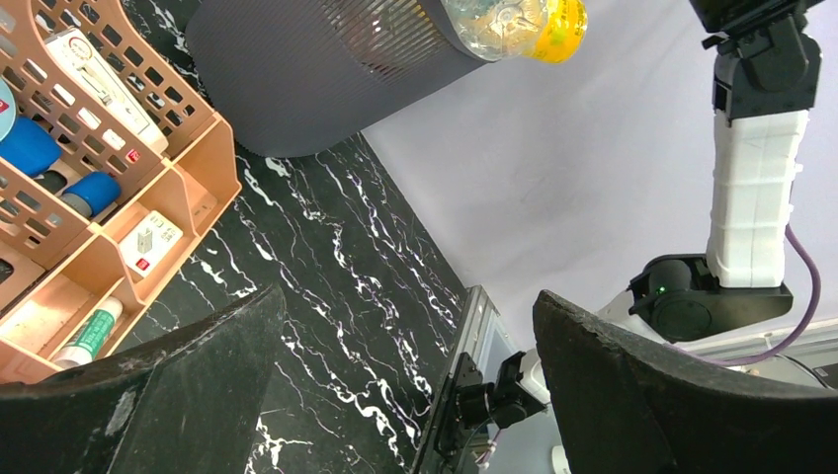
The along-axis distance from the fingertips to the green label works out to 4 cm.
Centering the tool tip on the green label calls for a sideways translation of 21 cm to the left.
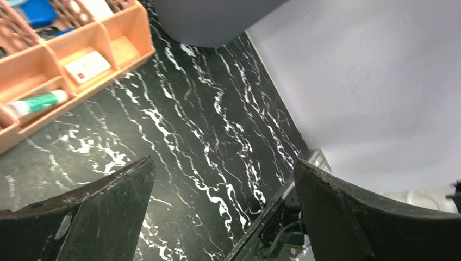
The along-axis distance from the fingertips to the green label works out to 13 cm.
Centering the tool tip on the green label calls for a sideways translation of 23 cm to the left.
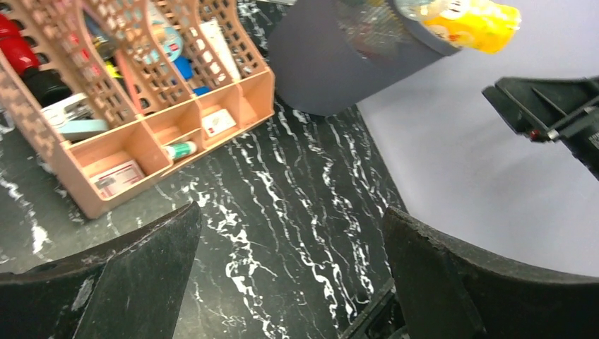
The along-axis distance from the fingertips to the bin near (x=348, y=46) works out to 40 cm.
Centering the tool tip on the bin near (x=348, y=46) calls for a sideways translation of 9 cm to the right.
